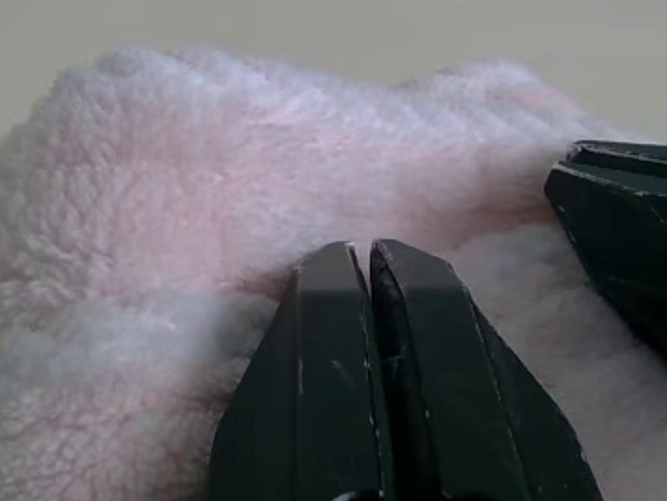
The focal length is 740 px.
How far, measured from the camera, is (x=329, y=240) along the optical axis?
0.355 ft

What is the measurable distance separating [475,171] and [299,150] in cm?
3.3

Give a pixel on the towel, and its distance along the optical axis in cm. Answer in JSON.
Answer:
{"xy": [167, 202], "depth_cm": 9.0}

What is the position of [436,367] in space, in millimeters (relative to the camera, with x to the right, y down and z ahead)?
(9, 11, 69)

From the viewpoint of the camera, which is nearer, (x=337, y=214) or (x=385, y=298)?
(x=385, y=298)

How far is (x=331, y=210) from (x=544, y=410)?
50mm

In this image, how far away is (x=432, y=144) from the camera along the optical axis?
12.1 cm

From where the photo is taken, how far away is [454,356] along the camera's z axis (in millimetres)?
71

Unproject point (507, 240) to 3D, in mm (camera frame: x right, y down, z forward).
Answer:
(28, -2, 121)

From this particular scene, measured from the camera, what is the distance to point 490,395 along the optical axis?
0.222ft

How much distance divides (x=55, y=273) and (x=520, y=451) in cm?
5.2

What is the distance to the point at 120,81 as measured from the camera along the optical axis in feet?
0.294

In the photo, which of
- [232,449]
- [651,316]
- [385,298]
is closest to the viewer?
[232,449]

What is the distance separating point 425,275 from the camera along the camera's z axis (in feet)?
0.291

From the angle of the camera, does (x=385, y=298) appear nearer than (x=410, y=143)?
Yes

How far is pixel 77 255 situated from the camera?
8.2 cm

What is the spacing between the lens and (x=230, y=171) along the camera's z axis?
9.9cm

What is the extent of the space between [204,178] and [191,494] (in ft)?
0.135
